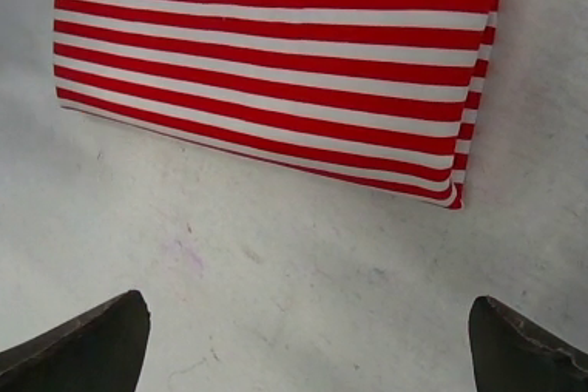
Looking down the gripper's axis, the fingertips are behind the striped cloth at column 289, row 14 by 10 cm.
